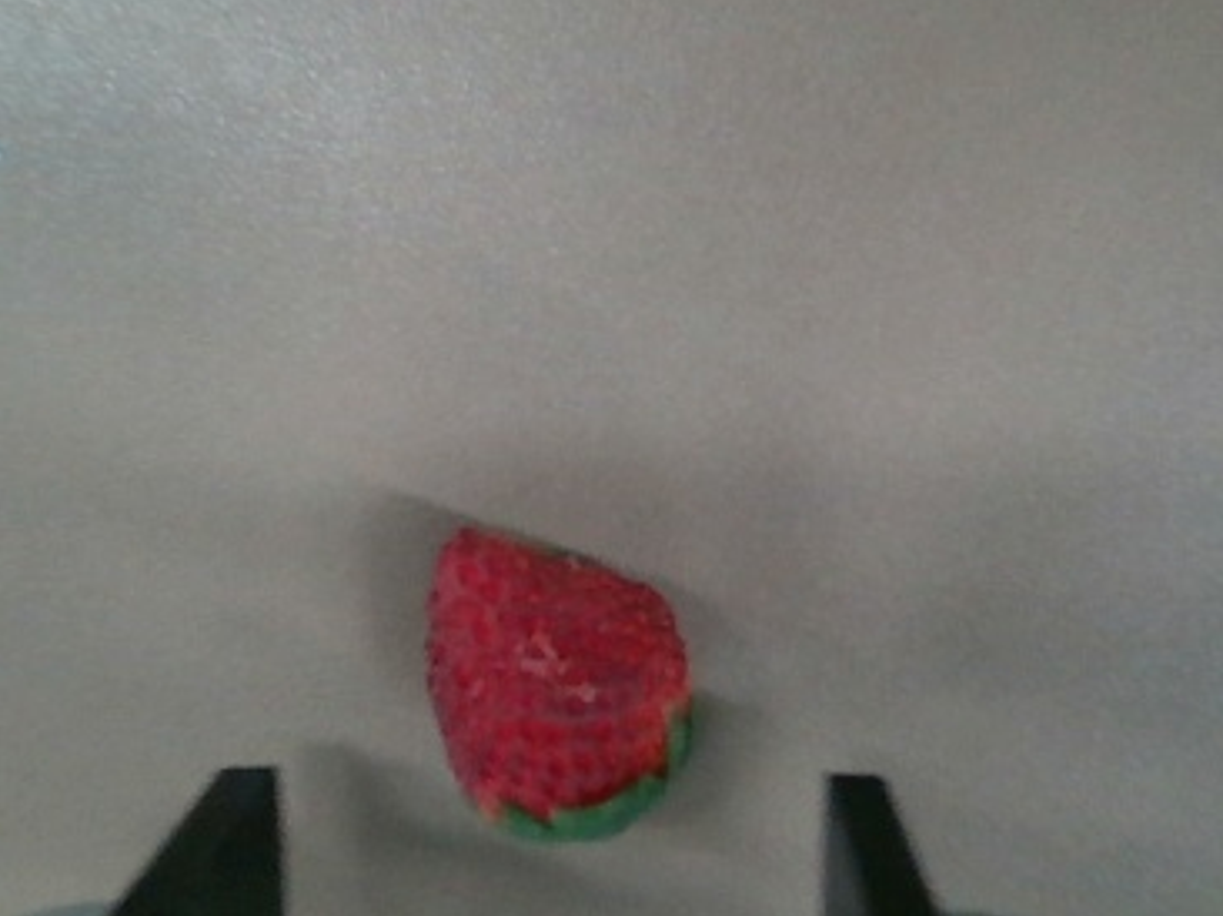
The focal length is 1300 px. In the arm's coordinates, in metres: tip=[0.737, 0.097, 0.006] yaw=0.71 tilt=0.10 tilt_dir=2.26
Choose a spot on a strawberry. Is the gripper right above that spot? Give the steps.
Strawberry: pixel (559, 670)
Going straight down, the gripper lands at: (561, 830)
Offset right in the image: about 0.002 m
Offset up in the image: about 0.025 m
Image right, in the arm's axes = (cos(yaw), sin(yaw)) = (cos(0.71), sin(0.71)) = (0.758, 0.652)
Image up, in the arm's axes = (-sin(yaw), cos(yaw)) = (-0.652, 0.758)
Move = offset right * image right + offset up * image up = 0.002 * (0.758, 0.652) + 0.025 * (-0.652, 0.758) = (-0.015, 0.020) m
New position = tip + move = (0.737, 0.097) + (-0.015, 0.020) = (0.722, 0.117) m
Length of the move = sqrt((-0.015)^2 + 0.020^2) = 0.025 m
Lined up (within 0.02 m)? 0.025 >= 0.02, so no
